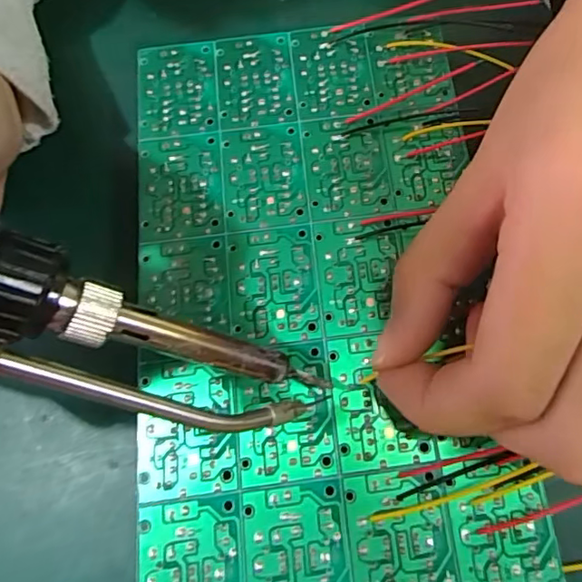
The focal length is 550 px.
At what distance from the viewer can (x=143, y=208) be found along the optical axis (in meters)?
0.171

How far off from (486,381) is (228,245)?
88 millimetres

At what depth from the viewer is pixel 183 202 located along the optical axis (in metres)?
0.170

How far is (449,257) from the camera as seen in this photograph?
0.430 ft

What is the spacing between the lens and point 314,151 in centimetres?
17.0

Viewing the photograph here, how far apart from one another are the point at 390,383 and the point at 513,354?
0.127ft

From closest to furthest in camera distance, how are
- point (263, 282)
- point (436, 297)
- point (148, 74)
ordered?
point (436, 297) < point (263, 282) < point (148, 74)

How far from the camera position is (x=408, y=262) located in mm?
136

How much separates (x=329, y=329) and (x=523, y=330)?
6.5cm

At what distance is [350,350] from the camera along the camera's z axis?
155 millimetres

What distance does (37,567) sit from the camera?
0.165 meters

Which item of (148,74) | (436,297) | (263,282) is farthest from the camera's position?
(148,74)

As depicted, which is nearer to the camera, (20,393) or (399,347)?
(399,347)

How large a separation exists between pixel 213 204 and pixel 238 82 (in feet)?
0.144

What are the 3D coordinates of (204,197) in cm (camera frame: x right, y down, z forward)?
(-2.6, -2.9, 17.0)

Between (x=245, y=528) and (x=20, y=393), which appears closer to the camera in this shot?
(x=245, y=528)

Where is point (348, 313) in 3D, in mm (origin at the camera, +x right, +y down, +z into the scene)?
(17, 6, 157)

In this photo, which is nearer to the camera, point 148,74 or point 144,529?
point 144,529

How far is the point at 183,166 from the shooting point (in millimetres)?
173

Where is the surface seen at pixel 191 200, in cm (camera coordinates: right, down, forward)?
(-3.0, -2.8, 17.0)

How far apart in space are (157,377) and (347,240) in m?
0.065

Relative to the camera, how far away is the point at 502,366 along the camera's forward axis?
10.4cm
